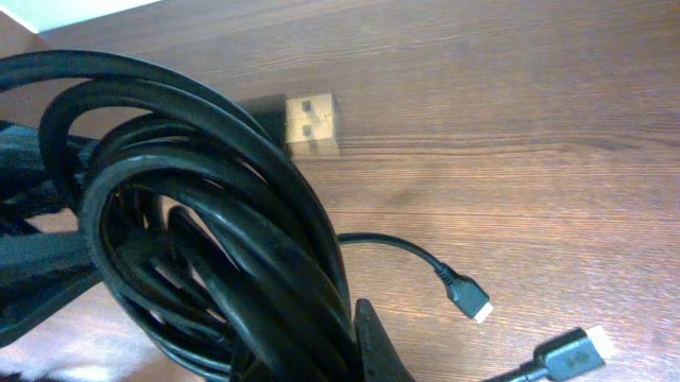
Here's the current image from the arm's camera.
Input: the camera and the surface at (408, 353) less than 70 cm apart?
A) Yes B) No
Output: A
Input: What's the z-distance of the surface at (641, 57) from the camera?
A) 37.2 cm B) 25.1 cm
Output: A
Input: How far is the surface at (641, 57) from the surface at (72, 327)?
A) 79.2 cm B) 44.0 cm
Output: A
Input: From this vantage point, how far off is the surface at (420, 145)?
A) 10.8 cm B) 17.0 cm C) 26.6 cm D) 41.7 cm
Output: D
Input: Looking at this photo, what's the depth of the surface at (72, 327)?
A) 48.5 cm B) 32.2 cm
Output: A
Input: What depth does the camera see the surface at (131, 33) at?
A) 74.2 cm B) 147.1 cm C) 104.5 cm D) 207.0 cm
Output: A
